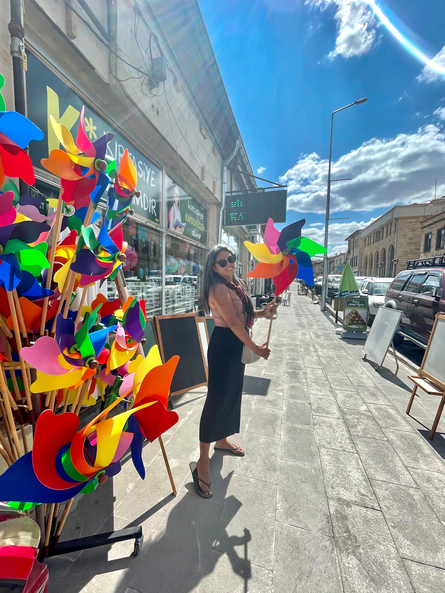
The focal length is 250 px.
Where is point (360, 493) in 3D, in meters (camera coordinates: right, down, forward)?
(1.01, 1.44, 1.85)

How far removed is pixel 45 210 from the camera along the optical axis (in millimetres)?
2189

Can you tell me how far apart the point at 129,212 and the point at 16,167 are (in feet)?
1.81

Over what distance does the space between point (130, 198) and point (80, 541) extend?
1890 mm

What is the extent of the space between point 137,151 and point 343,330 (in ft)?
22.8

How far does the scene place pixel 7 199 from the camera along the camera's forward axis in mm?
851

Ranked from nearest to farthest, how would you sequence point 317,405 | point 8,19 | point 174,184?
point 8,19
point 317,405
point 174,184

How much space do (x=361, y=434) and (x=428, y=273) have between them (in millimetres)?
5100

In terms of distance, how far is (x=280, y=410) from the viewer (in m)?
3.02

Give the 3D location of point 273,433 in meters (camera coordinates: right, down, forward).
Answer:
(0.52, 1.38, 2.55)

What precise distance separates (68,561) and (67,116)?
11.2ft

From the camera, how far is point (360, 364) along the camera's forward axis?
4785 millimetres

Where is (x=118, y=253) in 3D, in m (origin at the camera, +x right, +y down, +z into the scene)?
(-0.48, -0.20, 1.16)

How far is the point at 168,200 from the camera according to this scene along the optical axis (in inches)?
192

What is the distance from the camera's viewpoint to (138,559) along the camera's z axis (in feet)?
4.53

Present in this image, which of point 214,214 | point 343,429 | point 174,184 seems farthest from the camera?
point 214,214

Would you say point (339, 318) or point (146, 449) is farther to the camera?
point (339, 318)

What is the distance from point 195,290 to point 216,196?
2.52m

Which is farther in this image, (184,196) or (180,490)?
(184,196)

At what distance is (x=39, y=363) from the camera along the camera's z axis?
0.87m

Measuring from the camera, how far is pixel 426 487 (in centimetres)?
191

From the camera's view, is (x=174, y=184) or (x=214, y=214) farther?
(x=214, y=214)

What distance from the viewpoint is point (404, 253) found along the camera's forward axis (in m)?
38.0
